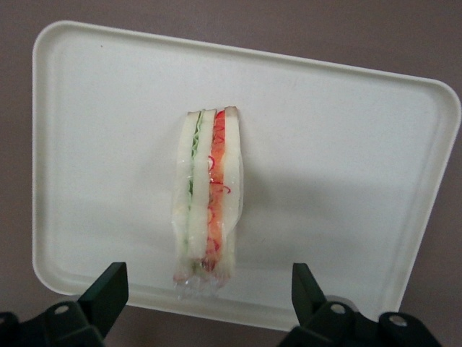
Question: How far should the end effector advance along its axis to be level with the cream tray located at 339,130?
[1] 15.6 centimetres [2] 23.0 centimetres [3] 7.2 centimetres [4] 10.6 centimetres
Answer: 4

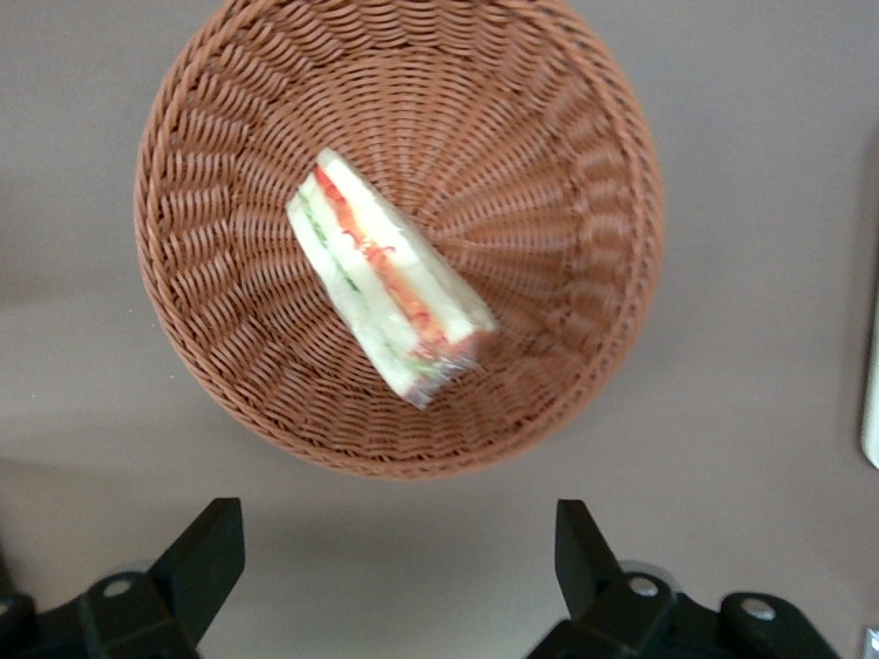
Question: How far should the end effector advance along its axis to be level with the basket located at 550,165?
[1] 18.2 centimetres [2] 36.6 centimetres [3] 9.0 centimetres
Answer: 1

